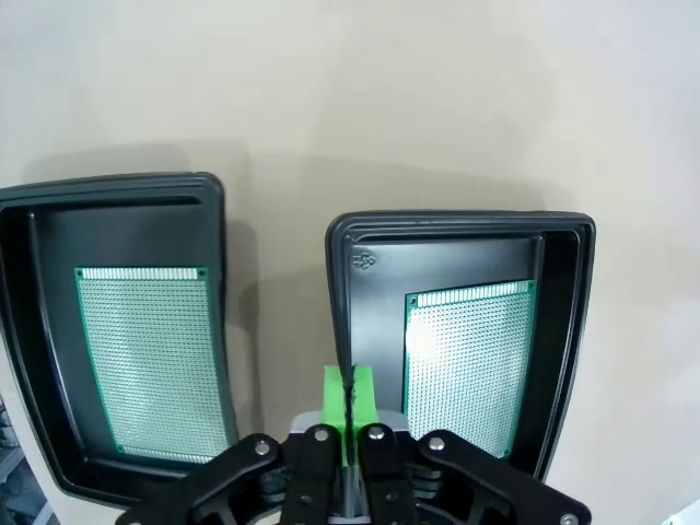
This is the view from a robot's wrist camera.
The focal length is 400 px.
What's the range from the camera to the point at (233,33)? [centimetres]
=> Looks like 16.2 centimetres.
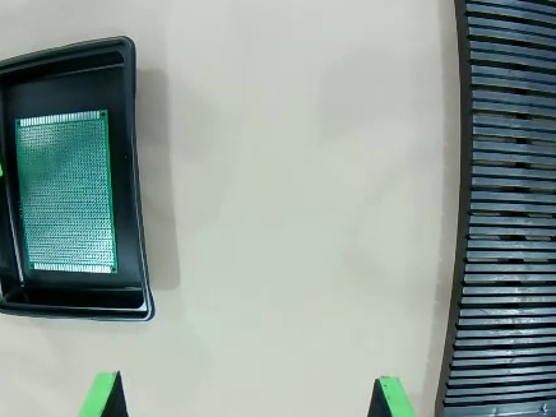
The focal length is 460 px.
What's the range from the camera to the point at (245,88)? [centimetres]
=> Looks like 29.5 centimetres.
